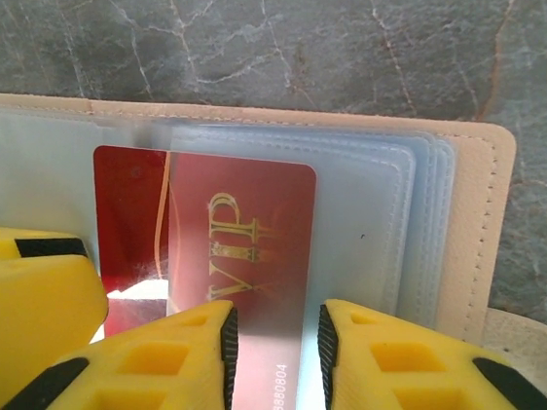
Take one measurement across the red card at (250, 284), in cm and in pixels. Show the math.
Actual size ≈ 3.5 cm
Edge pixels: (169, 278), (306, 289)
Size in pixels = √((306 - 169)² + (289 - 278)²) = 137 px
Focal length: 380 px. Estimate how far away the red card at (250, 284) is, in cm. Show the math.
Depth = focal length × actual size / size in pixels = 380 × 3.5 / 137 = 9.7 cm
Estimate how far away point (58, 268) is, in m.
0.083
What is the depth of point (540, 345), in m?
0.085
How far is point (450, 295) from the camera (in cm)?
8.4
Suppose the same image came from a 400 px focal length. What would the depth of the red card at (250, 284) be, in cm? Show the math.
Depth = focal length × actual size / size in pixels = 400 × 3.5 / 137 = 10.2 cm
